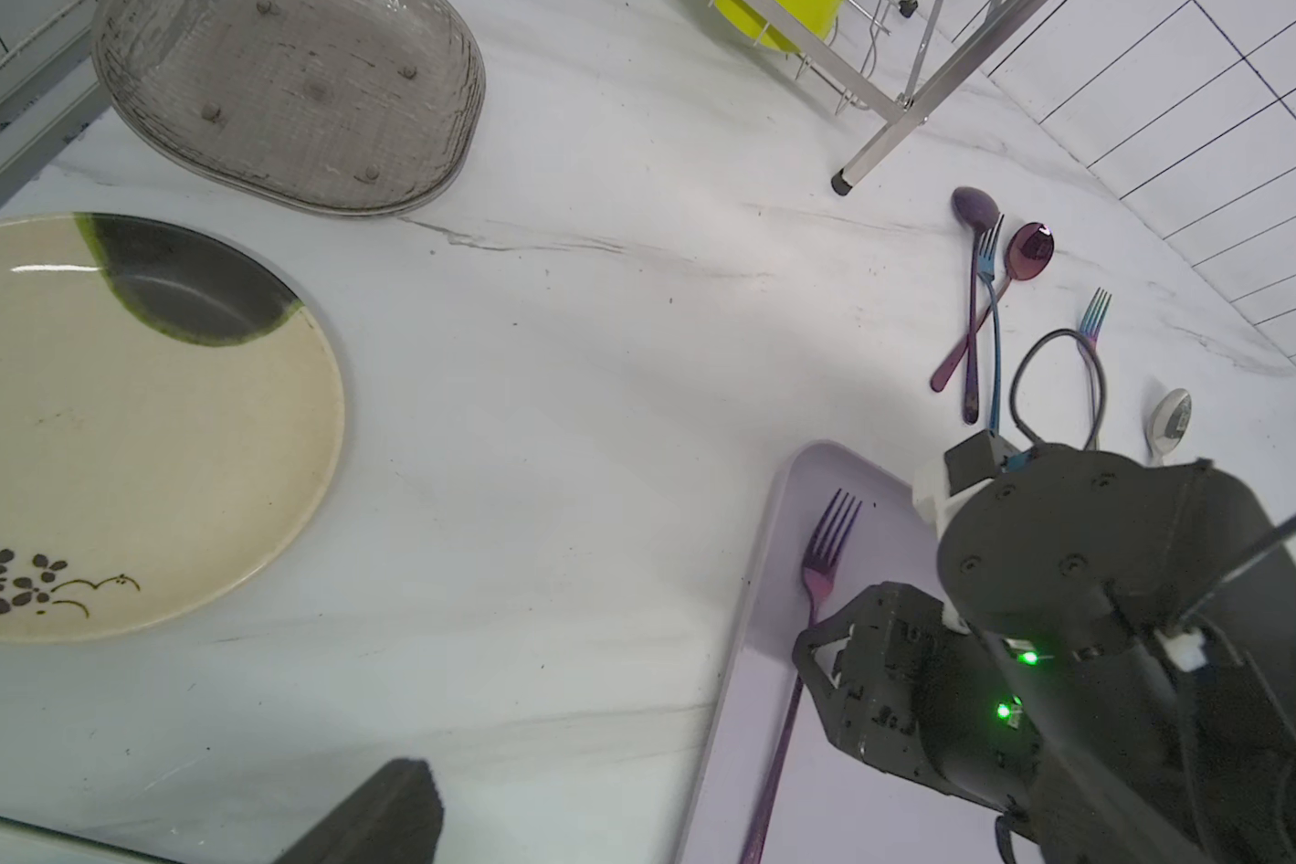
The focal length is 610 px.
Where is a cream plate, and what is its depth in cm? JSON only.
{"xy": [41, 431], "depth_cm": 22.2}
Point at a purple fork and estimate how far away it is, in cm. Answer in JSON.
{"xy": [783, 734], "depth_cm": 32.7}
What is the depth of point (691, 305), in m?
0.37
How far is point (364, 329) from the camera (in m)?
0.28
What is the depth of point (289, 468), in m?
0.25
